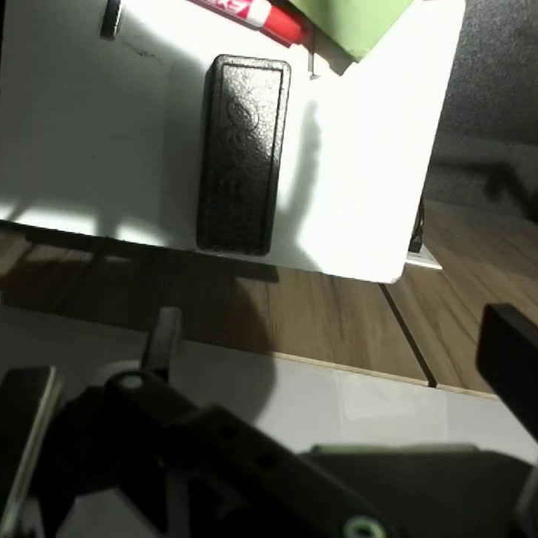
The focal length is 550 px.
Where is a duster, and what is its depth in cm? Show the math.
Pixel: (243, 158)
Opposite edges: (229, 252), (250, 58)
Size in pixels = sqrt((250 - 229)^2 + (252 - 58)^2) = 195 px
Actual size: about 13.2 cm
Distance from the camera = focal length * actual size / size in pixels = 550 * 13.2 / 195 = 37.2 cm
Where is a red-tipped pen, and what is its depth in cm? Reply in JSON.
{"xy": [273, 23], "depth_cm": 35.0}
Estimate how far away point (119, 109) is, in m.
0.39
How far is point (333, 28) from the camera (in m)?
0.33
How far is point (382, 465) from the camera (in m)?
0.09
